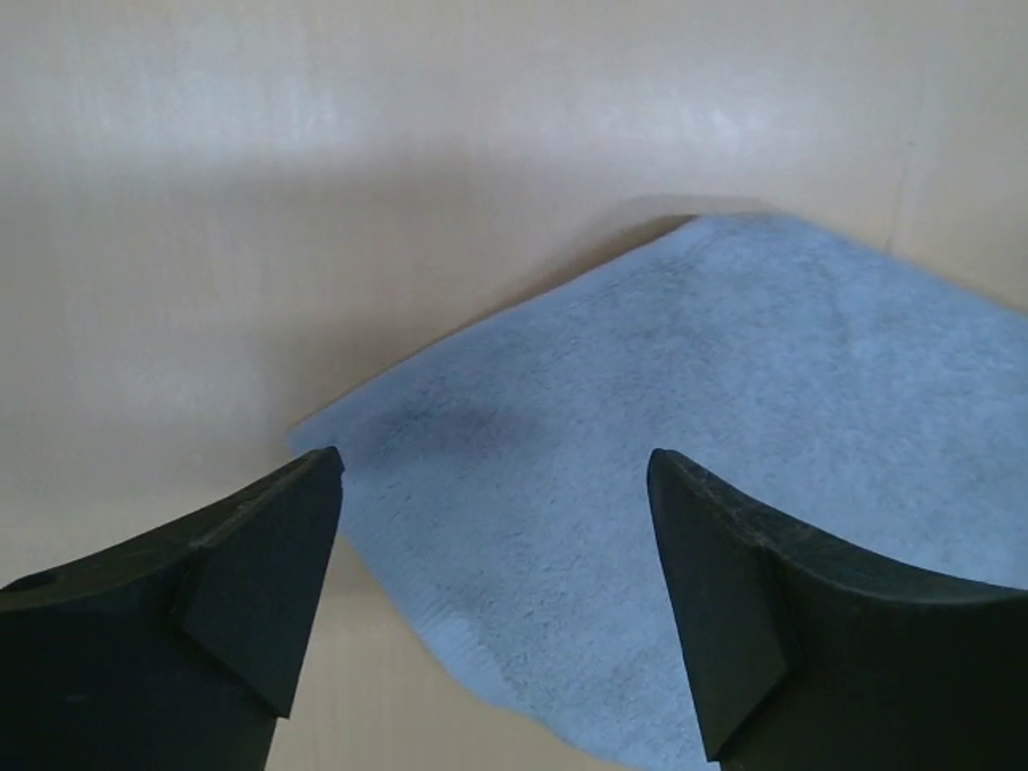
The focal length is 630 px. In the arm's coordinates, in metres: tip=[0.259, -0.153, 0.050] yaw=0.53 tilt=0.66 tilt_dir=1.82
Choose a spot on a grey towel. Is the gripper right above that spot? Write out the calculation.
Grey towel: pixel (837, 381)
Where the gripper would land: (473, 420)
Gap right in the picture: about 0.121 m
Gap up in the picture: about 0.005 m
Picture right, in the arm's axes = (cos(yaw), sin(yaw)) = (cos(0.53), sin(0.53)) = (0.863, 0.506)
Picture up, in the arm's axes = (-sin(yaw), cos(yaw)) = (-0.506, 0.863)
Move = gap right * picture right + gap up * picture up = 0.121 * (0.863, 0.506) + 0.005 * (-0.506, 0.863) = (0.102, 0.066) m
Goal = tip + move = (0.259, -0.153) + (0.102, 0.066) = (0.361, -0.087) m
Distance to move = sqrt(0.102^2 + 0.066^2) = 0.121 m
Lined up (within 0.02 m)? 0.121 >= 0.02, so no
